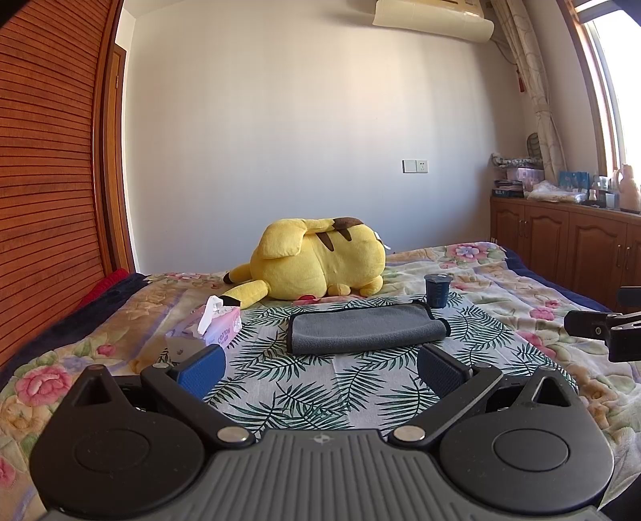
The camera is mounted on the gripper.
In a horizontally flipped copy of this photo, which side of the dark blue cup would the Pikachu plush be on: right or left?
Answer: Right.
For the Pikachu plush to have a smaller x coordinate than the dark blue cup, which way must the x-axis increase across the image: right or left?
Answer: Right.
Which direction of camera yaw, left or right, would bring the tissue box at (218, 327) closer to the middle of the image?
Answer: Left.
